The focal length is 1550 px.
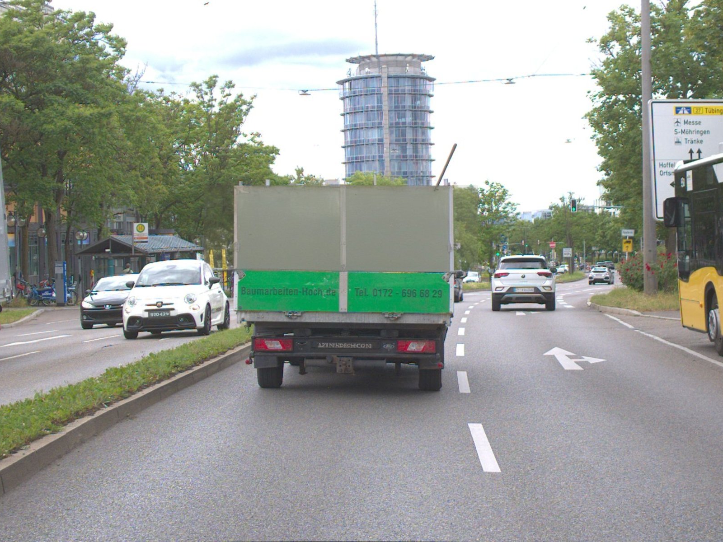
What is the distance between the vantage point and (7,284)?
2427 cm

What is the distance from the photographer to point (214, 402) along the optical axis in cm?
1524

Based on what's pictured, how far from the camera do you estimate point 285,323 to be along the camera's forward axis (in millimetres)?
14839

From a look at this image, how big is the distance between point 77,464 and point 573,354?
13456mm

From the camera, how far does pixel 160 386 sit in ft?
50.1

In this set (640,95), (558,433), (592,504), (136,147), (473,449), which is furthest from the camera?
(136,147)

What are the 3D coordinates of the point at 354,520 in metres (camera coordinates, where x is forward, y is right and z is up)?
(8.79, -0.04, -1.40)

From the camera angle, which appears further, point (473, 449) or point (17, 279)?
point (17, 279)

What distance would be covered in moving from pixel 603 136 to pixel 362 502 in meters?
38.2

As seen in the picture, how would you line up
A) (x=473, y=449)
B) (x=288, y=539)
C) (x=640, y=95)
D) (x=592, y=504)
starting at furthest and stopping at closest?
(x=640, y=95) → (x=473, y=449) → (x=592, y=504) → (x=288, y=539)

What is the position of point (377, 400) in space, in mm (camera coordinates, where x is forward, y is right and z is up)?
(15775, 168, -1310)

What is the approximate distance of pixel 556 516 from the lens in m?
9.06

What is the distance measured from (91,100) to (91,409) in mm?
52289

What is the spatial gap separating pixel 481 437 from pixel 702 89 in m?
33.0

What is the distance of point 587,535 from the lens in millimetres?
8400

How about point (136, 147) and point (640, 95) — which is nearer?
point (640, 95)

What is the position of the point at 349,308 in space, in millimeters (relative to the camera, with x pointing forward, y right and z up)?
(14768, -112, -352)

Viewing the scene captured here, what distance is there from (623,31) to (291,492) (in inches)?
1597

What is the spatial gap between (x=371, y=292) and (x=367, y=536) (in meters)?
6.60

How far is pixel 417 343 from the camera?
1689cm

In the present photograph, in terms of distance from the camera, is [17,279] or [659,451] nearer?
[659,451]

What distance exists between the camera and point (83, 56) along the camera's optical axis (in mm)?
61384

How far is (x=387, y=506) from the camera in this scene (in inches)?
366
